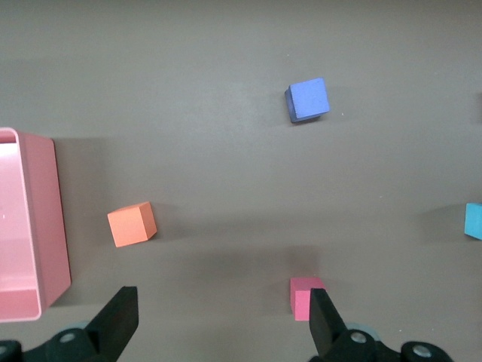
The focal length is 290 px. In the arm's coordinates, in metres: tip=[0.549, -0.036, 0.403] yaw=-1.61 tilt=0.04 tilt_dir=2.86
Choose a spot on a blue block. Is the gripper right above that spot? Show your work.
Blue block: pixel (306, 97)
Going straight down, the gripper lands at: (240, 190)
Gap right in the picture ≈ 0.118 m
Gap up in the picture ≈ 0.166 m
Picture right, in the arm's axes = (cos(yaw), sin(yaw)) = (cos(-1.61), sin(-1.61)) = (-0.039, -0.999)
Picture up, in the arm's axes = (-sin(yaw), cos(yaw)) = (0.999, -0.039)
Move = gap right × picture right + gap up × picture up = 0.118 × (-0.039, -0.999) + 0.166 × (0.999, -0.039) = (0.161, -0.124) m
Goal = tip + move = (0.549, -0.036) + (0.161, -0.124) = (0.710, -0.160) m
Distance to move = √(0.161² + (-0.124)²) = 0.203 m
Lined up (within 0.02 m)? 0.203 ≥ 0.02, so no
